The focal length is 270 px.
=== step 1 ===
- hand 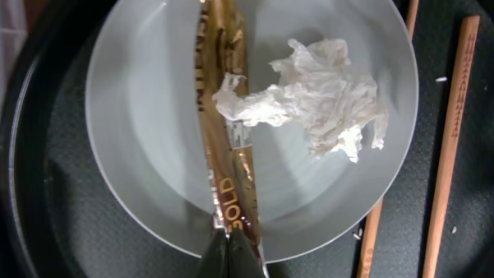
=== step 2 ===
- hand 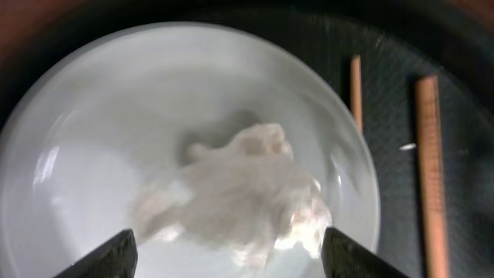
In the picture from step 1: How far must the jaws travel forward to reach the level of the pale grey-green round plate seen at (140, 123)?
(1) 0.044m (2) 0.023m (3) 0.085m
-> 3
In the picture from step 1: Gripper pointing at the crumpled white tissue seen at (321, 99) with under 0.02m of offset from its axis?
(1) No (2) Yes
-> 1
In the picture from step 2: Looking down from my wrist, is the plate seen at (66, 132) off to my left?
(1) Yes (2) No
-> 1
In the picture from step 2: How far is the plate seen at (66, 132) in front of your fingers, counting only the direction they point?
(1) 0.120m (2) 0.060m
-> 2
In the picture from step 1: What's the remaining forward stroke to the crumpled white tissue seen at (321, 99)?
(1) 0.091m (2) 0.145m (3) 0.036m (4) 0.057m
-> 4
